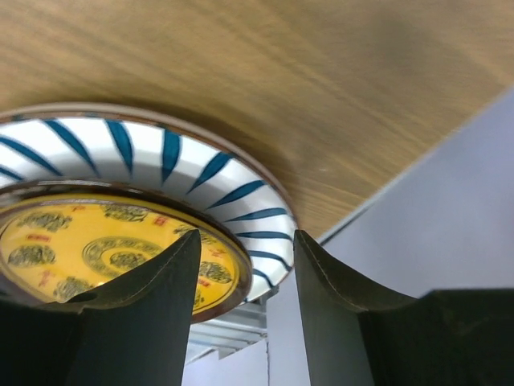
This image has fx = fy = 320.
Forward gap along the gripper's axis between gripper tips and the yellow plate seen at (67,244) (millimetres)?
15
Is the gripper to the left of the yellow plate seen at (67,244) in the image?
no
